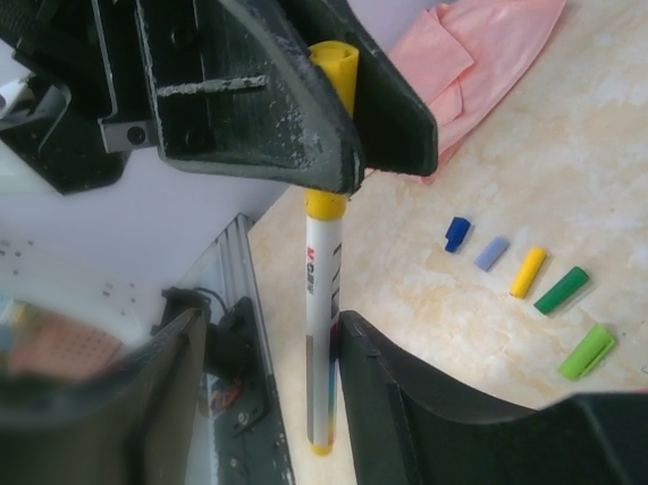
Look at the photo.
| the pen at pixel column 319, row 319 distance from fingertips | 2.5 cm |
